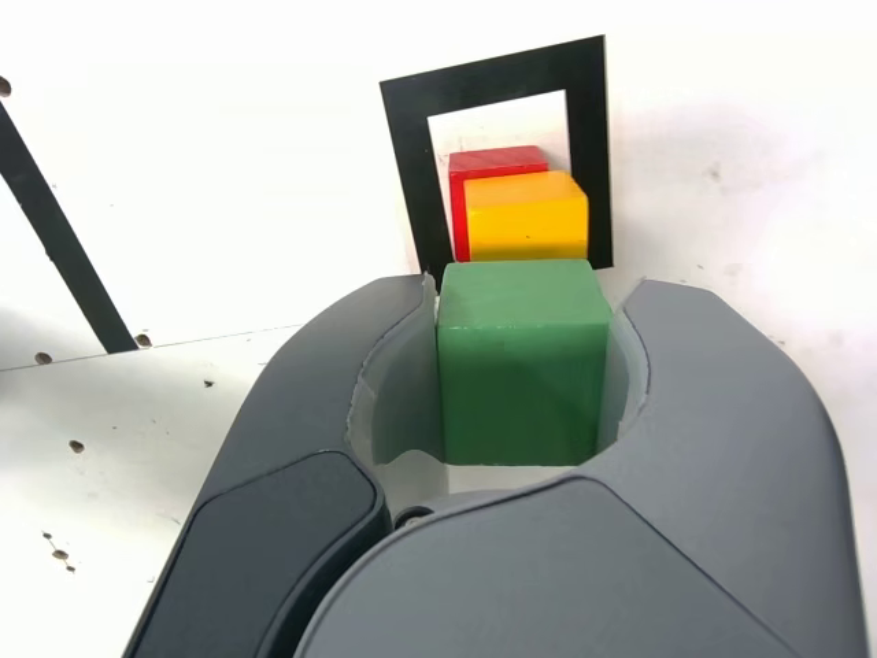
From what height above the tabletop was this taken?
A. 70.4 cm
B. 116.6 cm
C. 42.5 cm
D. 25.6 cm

D

